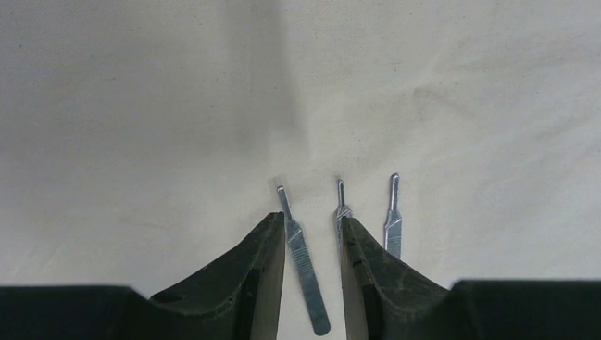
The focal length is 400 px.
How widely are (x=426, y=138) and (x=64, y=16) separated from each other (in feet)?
0.507

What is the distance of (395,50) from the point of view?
0.537ft

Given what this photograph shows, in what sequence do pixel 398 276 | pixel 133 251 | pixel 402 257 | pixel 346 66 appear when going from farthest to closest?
pixel 402 257, pixel 133 251, pixel 346 66, pixel 398 276

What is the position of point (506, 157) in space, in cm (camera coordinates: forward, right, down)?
(20.2, 10.7, -0.6)

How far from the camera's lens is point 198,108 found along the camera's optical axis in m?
0.166

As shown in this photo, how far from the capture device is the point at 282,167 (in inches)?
7.33

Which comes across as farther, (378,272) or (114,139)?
(114,139)

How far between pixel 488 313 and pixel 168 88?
15.1 cm

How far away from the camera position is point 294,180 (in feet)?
0.627

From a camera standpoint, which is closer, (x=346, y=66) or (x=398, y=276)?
(x=398, y=276)

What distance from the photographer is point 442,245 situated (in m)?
0.230

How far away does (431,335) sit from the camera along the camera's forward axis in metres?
0.044

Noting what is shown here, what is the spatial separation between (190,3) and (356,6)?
6.2 centimetres

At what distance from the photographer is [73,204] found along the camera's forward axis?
181 mm

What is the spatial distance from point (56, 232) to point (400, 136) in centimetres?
16.6

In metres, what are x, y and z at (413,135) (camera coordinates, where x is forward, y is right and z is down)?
(0.187, 0.053, -0.016)

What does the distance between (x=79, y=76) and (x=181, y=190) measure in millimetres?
62

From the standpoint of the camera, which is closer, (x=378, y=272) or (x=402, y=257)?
(x=378, y=272)

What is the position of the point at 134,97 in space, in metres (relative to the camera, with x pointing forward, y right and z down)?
(0.160, -0.065, -0.028)

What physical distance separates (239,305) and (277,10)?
0.379 feet

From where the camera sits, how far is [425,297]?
7.2cm

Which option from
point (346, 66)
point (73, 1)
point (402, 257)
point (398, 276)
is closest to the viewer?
point (398, 276)

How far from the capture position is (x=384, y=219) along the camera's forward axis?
8.37 inches
